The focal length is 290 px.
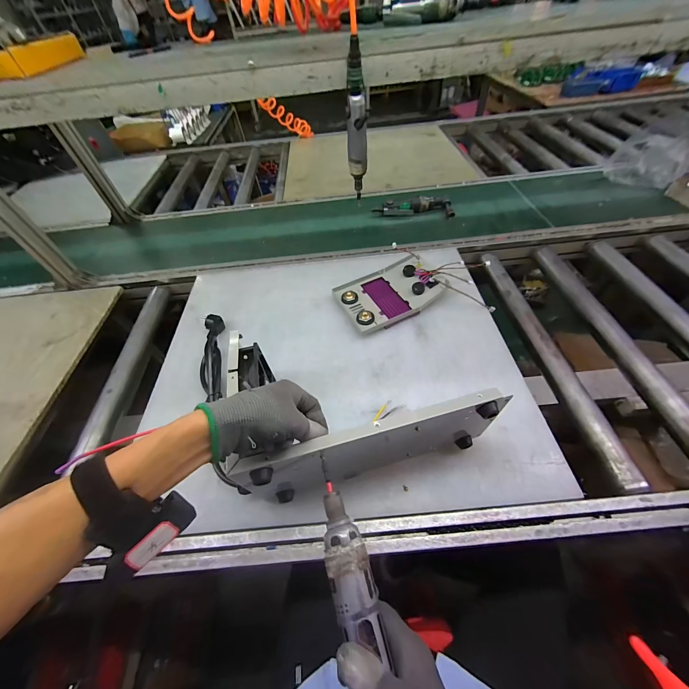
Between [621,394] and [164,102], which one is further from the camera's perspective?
[621,394]

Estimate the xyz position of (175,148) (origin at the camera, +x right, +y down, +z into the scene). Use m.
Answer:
(-0.839, -0.979, 1.439)

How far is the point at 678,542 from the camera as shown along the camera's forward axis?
686 mm

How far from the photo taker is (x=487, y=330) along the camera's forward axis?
23.34 inches

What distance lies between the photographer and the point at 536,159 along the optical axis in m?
1.220

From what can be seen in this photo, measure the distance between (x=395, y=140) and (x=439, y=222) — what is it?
687 millimetres

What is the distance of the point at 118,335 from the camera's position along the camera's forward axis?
824mm

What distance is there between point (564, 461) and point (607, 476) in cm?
9.4

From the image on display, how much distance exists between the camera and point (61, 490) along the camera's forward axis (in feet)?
0.671

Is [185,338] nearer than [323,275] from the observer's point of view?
Yes

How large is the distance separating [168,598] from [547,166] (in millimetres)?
1905

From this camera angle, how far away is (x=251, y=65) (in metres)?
0.498

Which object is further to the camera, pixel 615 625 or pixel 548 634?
pixel 615 625

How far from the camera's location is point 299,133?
1.401 metres

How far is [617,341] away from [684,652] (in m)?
0.776

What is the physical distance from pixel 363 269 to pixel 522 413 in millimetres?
458

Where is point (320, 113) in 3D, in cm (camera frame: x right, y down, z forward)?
(-11.9, -112.7, 140.7)

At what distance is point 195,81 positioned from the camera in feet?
1.692

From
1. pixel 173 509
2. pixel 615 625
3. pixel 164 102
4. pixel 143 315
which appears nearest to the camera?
pixel 173 509

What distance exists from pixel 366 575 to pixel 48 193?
1.809 meters

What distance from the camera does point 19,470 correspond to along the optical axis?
0.533 m

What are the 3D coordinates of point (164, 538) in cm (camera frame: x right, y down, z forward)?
(-16.1, 17.4, 25.9)

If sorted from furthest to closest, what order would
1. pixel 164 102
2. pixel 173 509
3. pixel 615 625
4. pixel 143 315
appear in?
1. pixel 615 625
2. pixel 143 315
3. pixel 164 102
4. pixel 173 509
